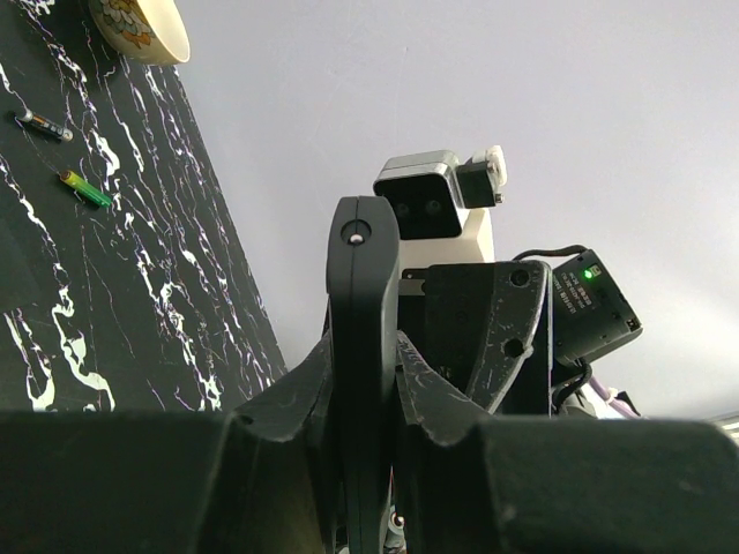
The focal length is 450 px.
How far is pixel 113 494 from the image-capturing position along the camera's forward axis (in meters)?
0.031

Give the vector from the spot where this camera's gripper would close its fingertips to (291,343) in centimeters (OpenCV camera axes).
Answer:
(-14.0, 9.1, 65.3)

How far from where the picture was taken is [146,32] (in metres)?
0.450

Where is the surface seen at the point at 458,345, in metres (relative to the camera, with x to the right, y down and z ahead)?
(0.042, 0.031, 0.216)

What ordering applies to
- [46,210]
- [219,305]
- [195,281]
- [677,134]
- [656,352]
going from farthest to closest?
[656,352] → [677,134] → [219,305] → [195,281] → [46,210]

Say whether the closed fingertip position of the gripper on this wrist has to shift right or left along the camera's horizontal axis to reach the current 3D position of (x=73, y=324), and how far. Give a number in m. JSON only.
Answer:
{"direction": "left", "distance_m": 0.210}

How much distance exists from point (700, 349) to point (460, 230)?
0.771 meters

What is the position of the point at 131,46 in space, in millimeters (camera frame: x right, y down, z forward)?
(-251, -246, 466)

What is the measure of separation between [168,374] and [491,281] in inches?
12.82

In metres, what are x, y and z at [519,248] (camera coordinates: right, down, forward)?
(0.248, -0.055, 0.756)

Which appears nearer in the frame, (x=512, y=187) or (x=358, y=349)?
(x=358, y=349)

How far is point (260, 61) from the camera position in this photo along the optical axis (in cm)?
70.4

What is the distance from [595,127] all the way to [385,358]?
76.2cm

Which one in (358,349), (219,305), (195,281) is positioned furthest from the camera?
(219,305)

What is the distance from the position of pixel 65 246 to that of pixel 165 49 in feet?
0.846

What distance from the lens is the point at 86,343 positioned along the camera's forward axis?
324 millimetres

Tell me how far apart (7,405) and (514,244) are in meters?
0.685

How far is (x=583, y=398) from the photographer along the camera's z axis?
33.9 centimetres

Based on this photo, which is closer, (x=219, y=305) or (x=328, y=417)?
(x=328, y=417)

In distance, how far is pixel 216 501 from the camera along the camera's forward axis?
0.037 metres

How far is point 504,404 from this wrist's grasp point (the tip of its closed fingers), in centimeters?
8.6

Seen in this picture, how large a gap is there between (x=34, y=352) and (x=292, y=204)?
1.661 ft

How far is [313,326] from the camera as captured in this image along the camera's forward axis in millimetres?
794

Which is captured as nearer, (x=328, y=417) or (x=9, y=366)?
(x=328, y=417)

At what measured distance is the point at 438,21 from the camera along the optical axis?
2.249 ft

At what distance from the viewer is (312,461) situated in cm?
7.2

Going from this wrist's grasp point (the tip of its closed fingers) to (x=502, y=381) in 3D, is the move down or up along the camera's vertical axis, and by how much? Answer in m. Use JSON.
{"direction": "down", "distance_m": 0.019}
